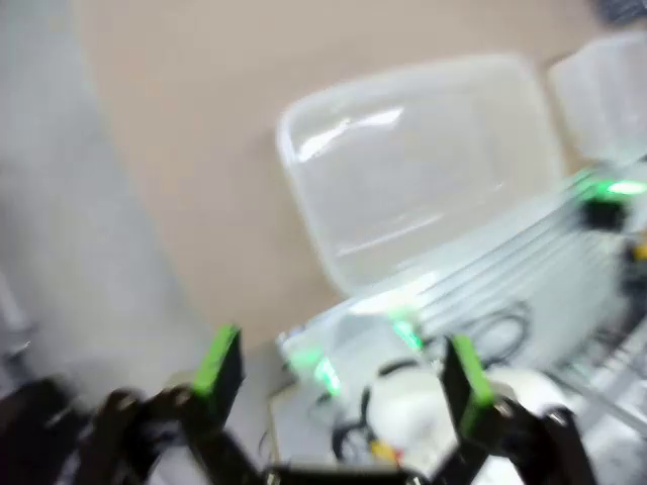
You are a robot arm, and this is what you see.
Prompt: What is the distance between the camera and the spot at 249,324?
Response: 44.8 centimetres

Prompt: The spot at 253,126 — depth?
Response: 41.6 centimetres

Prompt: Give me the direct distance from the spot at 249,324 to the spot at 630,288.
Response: 106.5 centimetres

